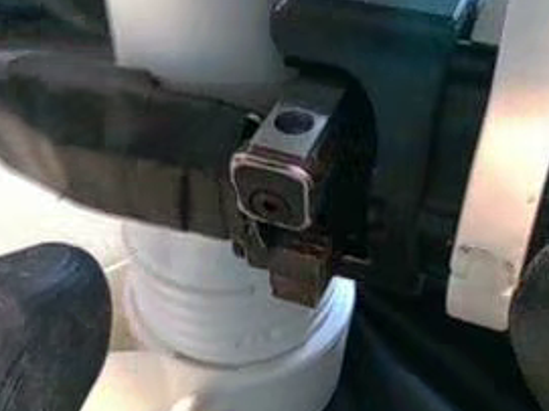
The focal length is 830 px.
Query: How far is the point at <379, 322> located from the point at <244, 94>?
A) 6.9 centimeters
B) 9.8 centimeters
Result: B)
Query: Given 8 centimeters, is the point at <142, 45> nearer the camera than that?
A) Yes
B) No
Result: B)
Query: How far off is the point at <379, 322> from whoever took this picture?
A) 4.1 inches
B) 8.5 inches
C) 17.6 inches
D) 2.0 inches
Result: B)
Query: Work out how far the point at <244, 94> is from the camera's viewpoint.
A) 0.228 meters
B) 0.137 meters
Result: B)
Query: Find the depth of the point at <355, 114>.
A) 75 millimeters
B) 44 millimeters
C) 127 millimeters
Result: C)
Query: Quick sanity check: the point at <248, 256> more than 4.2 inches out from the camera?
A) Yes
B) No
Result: A)
